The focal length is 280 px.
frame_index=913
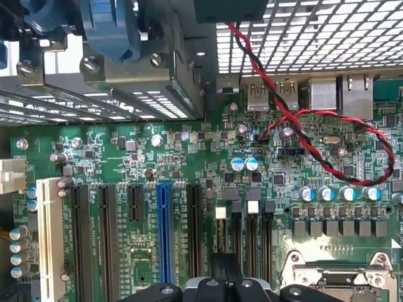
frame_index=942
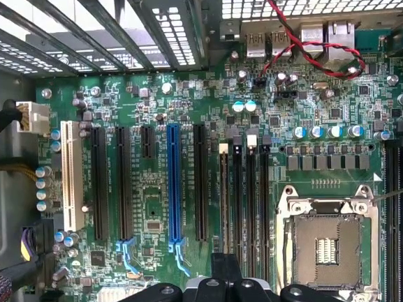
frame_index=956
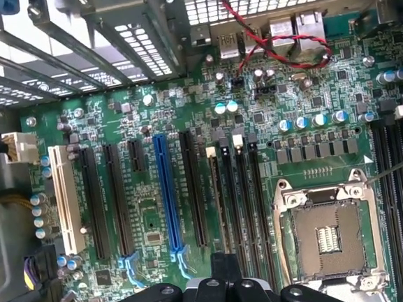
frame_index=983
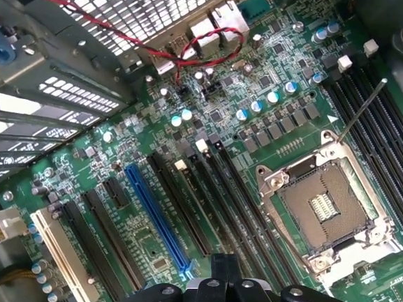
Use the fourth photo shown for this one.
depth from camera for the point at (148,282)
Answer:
The point at (148,282) appears at a camera distance of 22.1 cm.
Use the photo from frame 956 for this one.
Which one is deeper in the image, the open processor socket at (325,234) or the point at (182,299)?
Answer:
From the camera's viewpoint, the farther of the point at (182,299) and the open processor socket at (325,234) is the open processor socket at (325,234).
